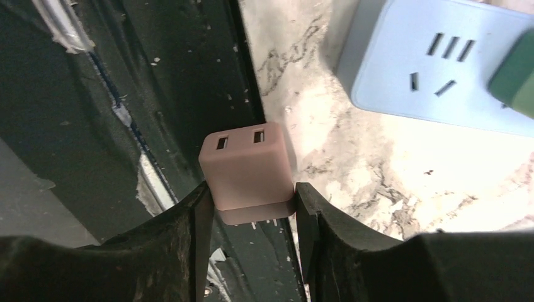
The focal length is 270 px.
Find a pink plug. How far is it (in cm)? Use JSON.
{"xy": [245, 160], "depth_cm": 12.2}
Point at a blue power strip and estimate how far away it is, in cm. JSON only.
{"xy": [435, 70], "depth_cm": 10.0}
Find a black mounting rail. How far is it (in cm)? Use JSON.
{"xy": [189, 75], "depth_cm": 12.4}
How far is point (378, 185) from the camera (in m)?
0.172
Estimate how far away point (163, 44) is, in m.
0.116
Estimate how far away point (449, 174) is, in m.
0.170
